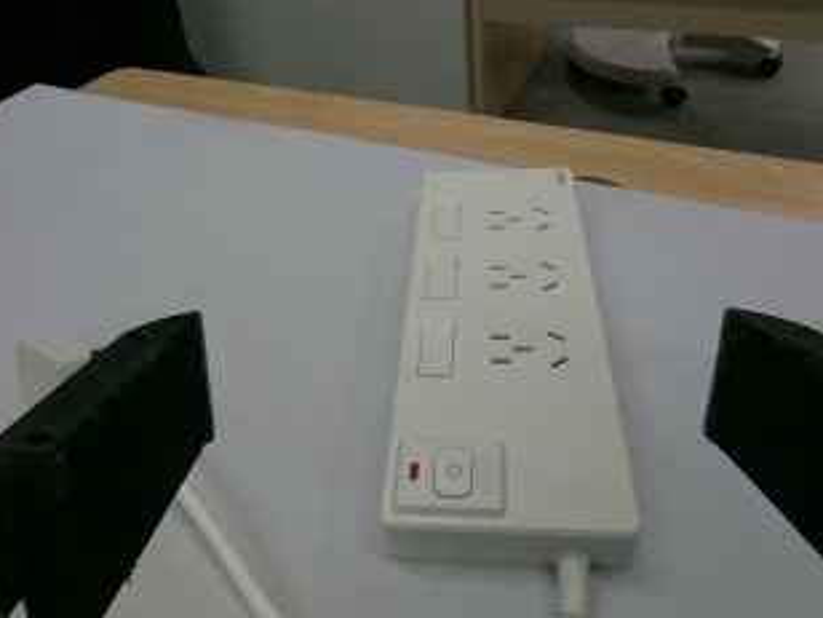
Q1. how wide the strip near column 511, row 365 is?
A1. 8.3 cm

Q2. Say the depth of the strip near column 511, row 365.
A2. 23.3 cm

